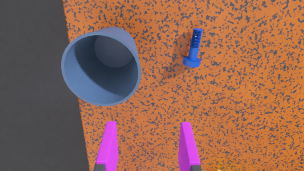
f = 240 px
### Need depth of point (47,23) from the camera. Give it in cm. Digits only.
104.2

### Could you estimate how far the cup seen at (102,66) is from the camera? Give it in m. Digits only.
0.317

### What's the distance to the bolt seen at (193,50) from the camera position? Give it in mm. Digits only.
297

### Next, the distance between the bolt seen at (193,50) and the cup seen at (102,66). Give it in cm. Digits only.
12.2

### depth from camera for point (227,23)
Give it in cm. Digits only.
29.9

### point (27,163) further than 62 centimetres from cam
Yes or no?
yes

